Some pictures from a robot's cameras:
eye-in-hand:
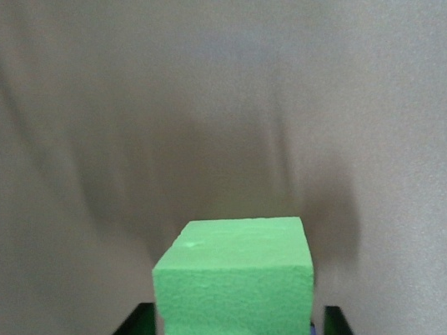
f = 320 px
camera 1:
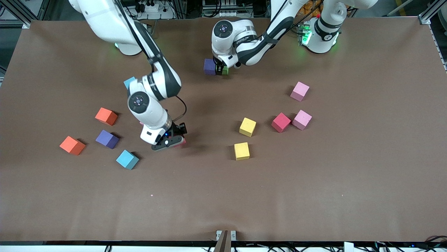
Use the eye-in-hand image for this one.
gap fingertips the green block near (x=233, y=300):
5.1 centimetres
